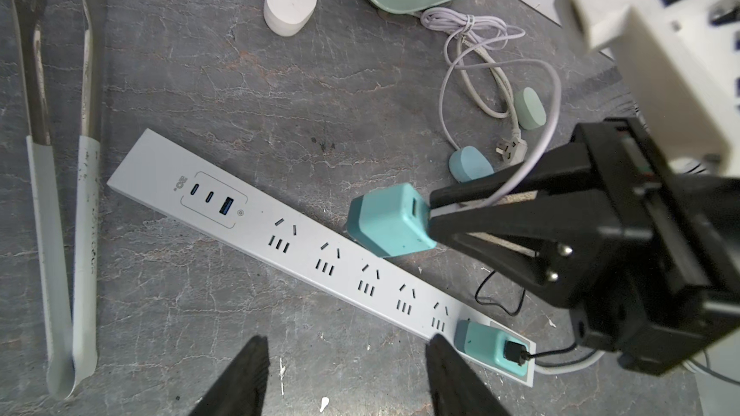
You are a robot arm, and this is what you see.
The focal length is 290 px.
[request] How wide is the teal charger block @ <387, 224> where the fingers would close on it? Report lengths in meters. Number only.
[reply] 0.052
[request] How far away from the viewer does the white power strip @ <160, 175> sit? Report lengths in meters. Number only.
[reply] 0.199
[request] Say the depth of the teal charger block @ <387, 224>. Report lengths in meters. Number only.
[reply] 0.167
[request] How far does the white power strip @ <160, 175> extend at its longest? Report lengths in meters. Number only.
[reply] 0.306
